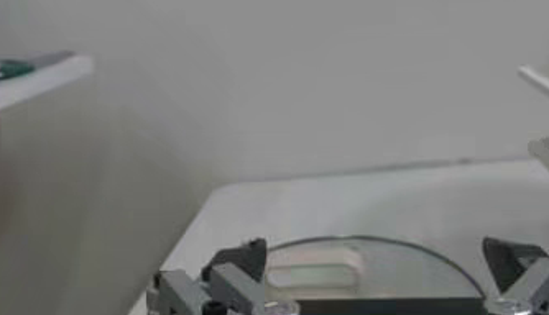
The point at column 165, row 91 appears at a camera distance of 29.9 inches.
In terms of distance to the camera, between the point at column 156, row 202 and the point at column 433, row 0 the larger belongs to the point at column 156, row 202.
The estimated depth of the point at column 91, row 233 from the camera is 33.9 inches.
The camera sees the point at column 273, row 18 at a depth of 27.5 inches.
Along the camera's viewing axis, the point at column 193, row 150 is 30.8 inches out.
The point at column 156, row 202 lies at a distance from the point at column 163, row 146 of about 3.5 inches.
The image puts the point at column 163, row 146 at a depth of 31.1 inches.
